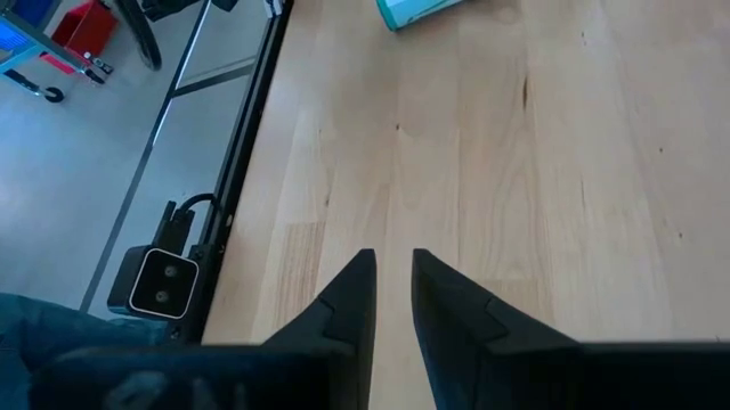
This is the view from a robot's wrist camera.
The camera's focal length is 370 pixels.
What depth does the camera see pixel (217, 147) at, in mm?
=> 1507 mm.
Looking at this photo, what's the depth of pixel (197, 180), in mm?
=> 1467 mm.
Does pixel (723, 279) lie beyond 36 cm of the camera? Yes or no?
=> No.
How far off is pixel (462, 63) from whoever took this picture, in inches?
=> 10.6 in.
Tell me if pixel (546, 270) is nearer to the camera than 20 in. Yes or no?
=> Yes.
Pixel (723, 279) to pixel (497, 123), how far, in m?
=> 0.134 m.
